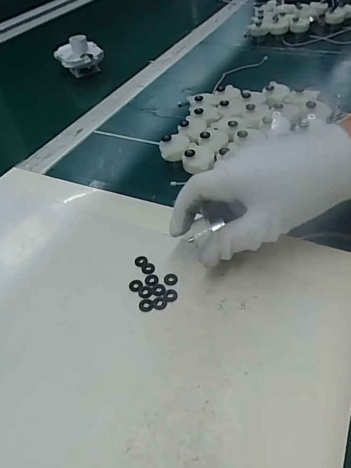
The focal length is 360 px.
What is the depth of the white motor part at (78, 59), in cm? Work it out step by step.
Opposite edges: (67, 43), (99, 72)
Actual span ≈ 7.2 cm
Span in the image = sqrt((99 - 67)^2 + (72 - 43)^2) = 43 px
Distance from the camera = focal length * actual span / span in the image = 360 * 7.2 / 43 = 60.3 cm
